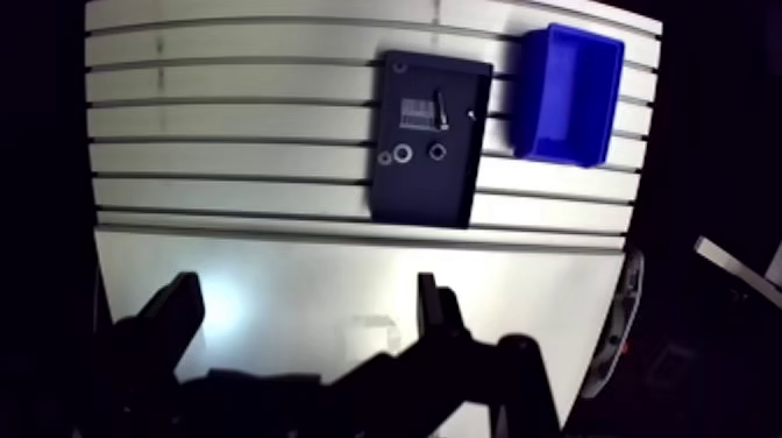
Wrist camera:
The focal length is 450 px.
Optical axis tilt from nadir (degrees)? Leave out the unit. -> 18
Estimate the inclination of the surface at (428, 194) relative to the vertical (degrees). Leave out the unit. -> 88
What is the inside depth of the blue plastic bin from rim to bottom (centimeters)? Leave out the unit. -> 7.2
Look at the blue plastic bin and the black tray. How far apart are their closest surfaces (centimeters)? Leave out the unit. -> 3.6
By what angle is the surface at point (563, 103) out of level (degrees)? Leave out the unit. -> 1
